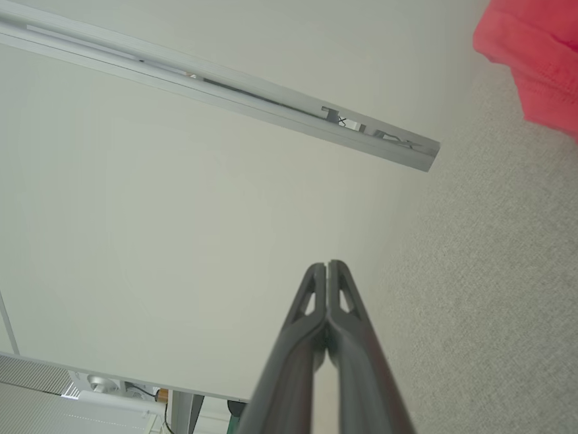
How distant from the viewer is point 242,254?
0.86 m

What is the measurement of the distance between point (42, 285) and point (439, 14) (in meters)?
1.19

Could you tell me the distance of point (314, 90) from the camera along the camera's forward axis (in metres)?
0.66

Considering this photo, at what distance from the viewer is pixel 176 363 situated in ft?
3.59

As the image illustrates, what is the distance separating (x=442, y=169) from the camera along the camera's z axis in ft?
1.16

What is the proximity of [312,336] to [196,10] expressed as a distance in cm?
69.5

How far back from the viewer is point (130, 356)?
3.604 feet

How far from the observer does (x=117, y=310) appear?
1004 millimetres

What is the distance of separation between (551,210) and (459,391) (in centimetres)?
13.5

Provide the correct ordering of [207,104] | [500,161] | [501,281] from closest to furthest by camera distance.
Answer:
[501,281] → [500,161] → [207,104]

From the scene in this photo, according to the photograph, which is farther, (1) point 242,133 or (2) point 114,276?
(2) point 114,276

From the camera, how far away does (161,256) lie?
34.98 inches

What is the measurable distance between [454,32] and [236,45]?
0.40 meters

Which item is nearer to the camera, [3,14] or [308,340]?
[308,340]

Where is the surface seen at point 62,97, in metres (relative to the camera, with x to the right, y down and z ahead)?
(-0.458, -0.239, 0.716)

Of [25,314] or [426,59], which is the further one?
[25,314]

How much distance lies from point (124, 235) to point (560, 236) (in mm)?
905

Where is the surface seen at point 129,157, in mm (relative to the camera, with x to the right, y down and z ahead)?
(-350, -130, 765)

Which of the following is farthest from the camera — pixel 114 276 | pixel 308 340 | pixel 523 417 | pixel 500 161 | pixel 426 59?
pixel 114 276

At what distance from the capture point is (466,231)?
0.26m

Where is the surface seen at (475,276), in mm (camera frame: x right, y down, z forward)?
(139, 44, 228)

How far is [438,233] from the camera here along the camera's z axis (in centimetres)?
30.7

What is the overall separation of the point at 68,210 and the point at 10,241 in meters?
0.22
